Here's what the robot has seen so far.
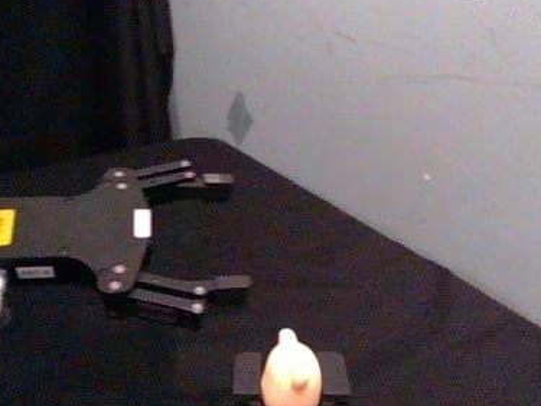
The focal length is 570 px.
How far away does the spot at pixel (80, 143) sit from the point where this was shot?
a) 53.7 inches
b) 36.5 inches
b
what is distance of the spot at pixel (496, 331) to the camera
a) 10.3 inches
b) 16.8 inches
b
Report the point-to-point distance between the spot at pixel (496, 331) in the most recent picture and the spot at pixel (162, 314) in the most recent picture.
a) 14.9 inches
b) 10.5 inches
b
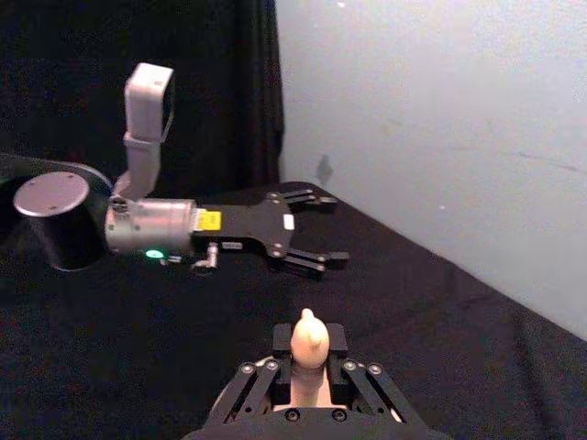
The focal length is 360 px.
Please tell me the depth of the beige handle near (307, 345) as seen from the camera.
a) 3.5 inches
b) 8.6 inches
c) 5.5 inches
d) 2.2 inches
c
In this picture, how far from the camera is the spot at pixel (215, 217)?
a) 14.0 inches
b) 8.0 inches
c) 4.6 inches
a
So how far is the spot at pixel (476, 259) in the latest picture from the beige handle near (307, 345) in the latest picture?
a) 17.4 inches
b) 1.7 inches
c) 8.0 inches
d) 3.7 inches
a
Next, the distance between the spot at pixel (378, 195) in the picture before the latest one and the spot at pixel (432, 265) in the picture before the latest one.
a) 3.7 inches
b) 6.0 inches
a
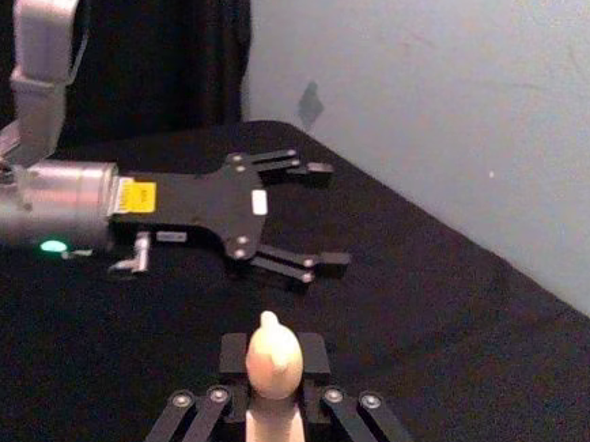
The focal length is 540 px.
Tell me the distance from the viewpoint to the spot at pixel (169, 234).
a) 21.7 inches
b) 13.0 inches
b
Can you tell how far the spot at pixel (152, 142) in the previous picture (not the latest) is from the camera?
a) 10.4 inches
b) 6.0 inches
a
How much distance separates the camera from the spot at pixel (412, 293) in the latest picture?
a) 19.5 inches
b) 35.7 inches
a
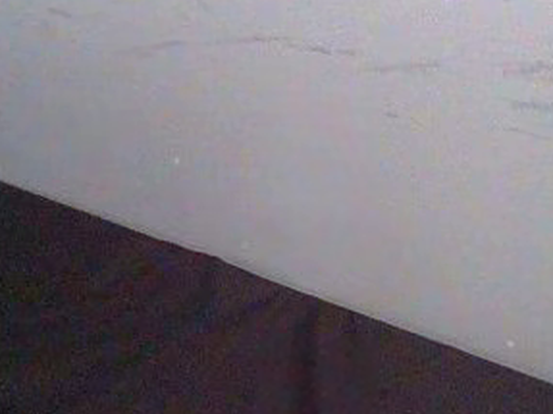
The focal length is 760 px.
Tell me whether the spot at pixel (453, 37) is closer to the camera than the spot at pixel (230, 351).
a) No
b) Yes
b
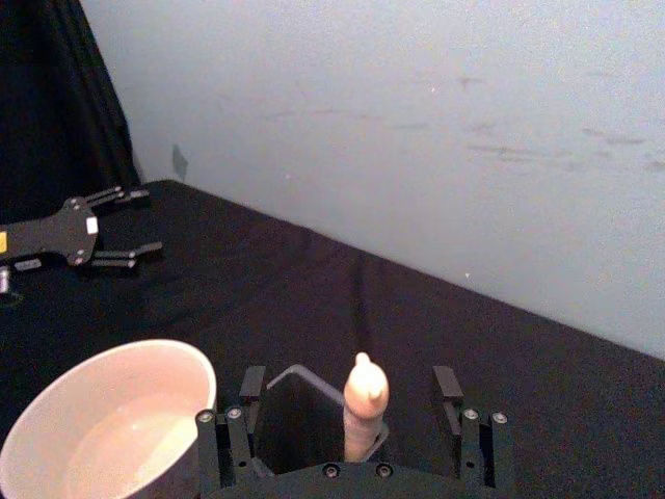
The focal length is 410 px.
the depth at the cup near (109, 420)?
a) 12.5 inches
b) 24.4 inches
a
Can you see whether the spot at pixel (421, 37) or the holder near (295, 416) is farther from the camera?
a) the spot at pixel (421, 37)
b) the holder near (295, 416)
a
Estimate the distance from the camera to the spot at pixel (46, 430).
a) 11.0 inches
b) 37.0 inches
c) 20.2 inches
a
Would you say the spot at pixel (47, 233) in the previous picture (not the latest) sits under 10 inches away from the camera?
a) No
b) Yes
a
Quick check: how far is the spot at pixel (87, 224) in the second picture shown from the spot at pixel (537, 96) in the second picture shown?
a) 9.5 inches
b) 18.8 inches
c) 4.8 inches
b
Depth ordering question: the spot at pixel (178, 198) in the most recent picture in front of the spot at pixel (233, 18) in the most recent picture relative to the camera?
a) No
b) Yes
a
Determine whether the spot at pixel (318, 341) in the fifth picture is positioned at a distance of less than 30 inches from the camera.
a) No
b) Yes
b
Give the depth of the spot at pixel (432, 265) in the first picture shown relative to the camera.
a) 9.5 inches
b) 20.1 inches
b
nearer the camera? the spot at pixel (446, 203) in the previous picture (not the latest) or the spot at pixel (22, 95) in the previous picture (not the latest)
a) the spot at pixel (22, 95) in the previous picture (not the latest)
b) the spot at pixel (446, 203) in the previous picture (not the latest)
b
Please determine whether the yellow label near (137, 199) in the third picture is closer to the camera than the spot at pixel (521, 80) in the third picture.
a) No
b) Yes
b
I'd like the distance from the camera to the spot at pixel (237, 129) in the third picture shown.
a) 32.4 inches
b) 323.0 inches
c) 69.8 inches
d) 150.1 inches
a
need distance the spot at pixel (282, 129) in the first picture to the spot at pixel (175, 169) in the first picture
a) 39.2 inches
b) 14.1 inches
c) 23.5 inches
b
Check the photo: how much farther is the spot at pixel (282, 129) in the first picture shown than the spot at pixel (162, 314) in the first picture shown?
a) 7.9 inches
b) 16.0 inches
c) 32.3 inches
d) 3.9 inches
b
